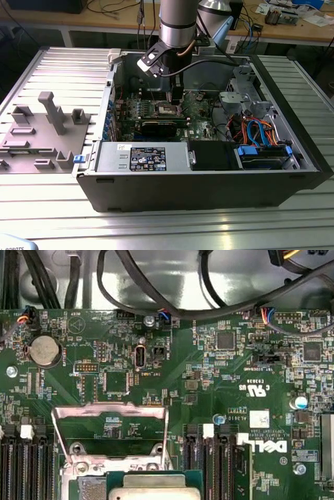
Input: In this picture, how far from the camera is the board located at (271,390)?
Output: ~23.2 cm
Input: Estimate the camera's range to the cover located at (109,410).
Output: ~21.7 cm
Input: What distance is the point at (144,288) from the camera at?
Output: ~18.6 cm
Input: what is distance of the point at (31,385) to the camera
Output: ~22.3 cm
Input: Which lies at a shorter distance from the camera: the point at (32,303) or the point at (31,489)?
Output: The point at (31,489)
